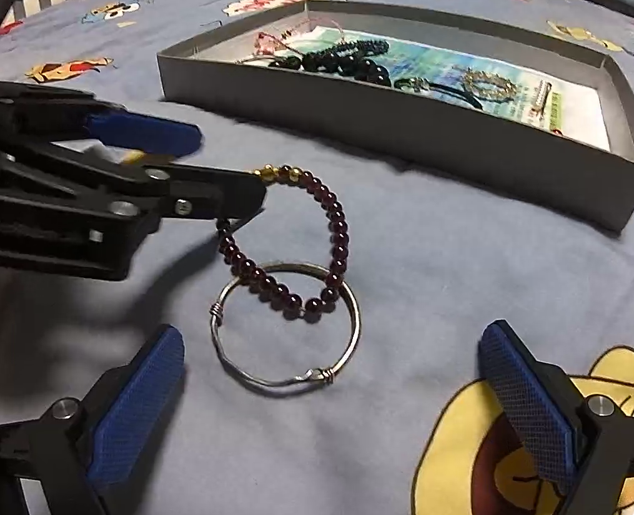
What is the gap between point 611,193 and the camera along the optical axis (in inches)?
4.80

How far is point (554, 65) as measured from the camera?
24.0 cm

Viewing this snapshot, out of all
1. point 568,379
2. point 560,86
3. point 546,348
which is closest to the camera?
point 568,379

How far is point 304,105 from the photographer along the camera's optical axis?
182 mm

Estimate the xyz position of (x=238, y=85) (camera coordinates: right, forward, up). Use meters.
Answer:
(-0.044, 0.196, 0.095)

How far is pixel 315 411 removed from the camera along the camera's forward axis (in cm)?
10.6

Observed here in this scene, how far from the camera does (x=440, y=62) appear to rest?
0.264 metres

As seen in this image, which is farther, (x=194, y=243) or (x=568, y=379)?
(x=194, y=243)

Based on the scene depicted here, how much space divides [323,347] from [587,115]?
23.7 cm

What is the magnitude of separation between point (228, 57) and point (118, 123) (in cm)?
16.6

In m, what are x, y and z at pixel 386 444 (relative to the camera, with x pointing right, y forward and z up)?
(0.019, 0.097, -0.053)

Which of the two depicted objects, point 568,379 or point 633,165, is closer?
point 568,379

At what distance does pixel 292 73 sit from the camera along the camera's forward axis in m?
0.172

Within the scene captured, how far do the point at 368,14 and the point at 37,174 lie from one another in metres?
0.328

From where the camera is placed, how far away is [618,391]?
0.297 ft

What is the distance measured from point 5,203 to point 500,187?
0.175 metres

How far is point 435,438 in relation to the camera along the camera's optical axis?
0.314ft

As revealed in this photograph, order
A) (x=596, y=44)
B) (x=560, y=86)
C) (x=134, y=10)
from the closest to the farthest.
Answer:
1. (x=560, y=86)
2. (x=596, y=44)
3. (x=134, y=10)

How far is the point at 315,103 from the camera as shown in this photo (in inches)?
7.00

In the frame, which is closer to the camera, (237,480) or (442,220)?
(237,480)

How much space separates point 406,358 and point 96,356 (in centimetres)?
10.7

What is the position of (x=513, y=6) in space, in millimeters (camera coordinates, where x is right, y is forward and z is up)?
(320, 467, 403)

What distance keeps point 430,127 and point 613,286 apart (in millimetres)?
101
